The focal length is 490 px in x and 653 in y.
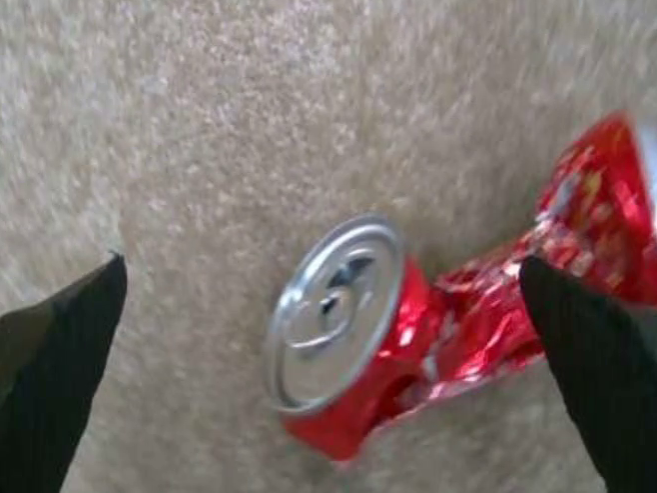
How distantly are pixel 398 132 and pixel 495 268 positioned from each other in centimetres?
6.4

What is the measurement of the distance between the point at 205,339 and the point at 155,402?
1.03 inches

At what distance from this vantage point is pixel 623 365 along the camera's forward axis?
90 millimetres

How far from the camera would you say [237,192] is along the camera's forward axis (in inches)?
7.62

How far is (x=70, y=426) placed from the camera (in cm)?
9.4

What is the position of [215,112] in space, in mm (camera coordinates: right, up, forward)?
(-48, 42, 202)

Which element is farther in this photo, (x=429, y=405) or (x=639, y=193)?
(x=429, y=405)

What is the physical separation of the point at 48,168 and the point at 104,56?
0.045 metres

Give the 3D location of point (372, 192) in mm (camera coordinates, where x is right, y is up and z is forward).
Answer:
(17, 15, 190)

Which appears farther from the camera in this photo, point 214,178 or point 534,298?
point 214,178

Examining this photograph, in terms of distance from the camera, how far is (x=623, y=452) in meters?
0.091

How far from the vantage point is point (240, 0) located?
212 millimetres

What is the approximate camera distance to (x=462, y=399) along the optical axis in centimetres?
17.4

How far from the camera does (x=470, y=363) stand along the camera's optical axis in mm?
143

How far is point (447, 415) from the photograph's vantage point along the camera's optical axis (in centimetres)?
17.3

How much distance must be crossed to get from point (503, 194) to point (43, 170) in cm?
18.9

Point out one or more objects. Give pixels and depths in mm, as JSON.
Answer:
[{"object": "crushed can", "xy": [465, 302], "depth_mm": 146}]

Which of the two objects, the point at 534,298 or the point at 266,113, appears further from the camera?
the point at 266,113
